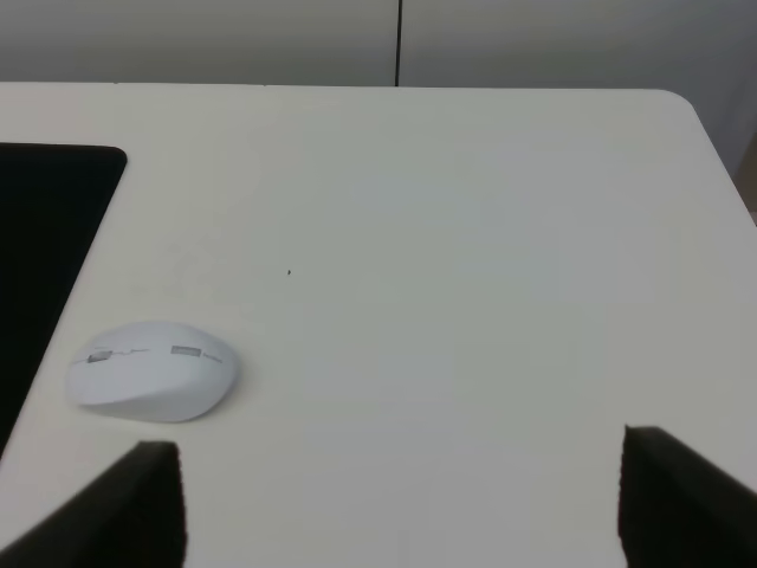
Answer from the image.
Operator: Looking at the picture, what's the actual width of the mouse?
Robot: About 5.6 cm.
Operator: I need the length of the mouse.
Robot: About 8.9 cm.
Operator: Tell me the distance from the camera to the mouse.
Robot: About 38.5 cm.
